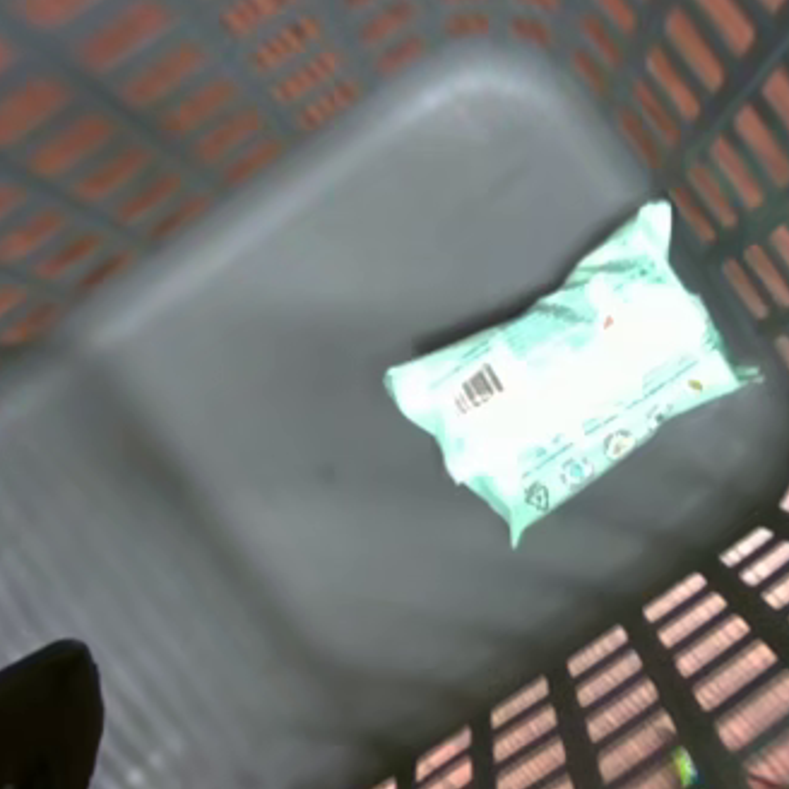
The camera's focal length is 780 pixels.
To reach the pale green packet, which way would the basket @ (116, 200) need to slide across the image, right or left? right
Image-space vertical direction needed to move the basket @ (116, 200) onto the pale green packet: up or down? down
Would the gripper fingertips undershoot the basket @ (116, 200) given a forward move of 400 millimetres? No.
